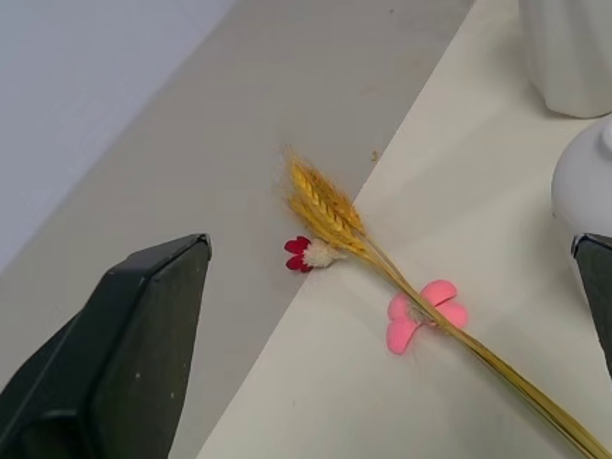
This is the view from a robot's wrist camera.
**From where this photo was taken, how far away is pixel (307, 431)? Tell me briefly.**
That's 0.290 meters.

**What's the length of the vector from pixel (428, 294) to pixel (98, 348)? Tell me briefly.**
They're about 0.248 meters apart.

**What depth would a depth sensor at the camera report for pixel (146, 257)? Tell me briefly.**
It's roughly 0.089 meters from the lens.

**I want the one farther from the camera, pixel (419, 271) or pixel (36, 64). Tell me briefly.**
Pixel (36, 64), by depth.

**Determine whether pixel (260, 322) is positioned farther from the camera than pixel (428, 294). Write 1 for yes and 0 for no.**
1

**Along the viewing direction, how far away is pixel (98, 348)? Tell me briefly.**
Somewhere near 0.067 meters.

